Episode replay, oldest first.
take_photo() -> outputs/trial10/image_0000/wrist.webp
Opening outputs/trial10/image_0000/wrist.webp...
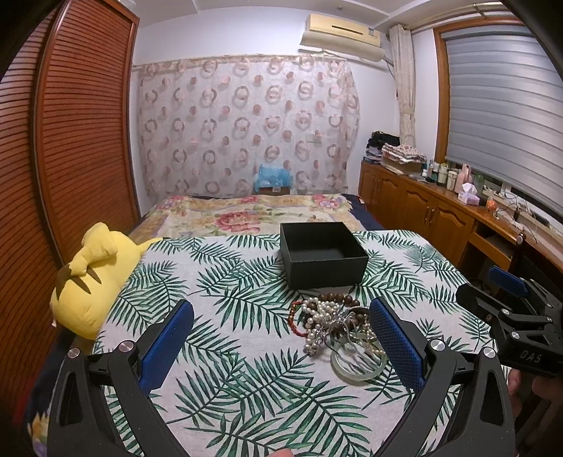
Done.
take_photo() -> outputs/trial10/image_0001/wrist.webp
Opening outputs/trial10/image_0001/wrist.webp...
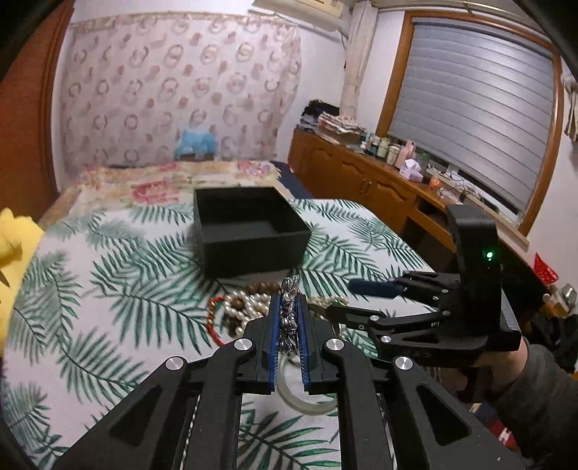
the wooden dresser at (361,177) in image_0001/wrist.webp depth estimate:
1.487 m
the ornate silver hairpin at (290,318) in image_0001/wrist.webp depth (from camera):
0.110 m
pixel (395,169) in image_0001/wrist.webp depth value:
1.404 m
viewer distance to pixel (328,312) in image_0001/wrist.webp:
0.195 m
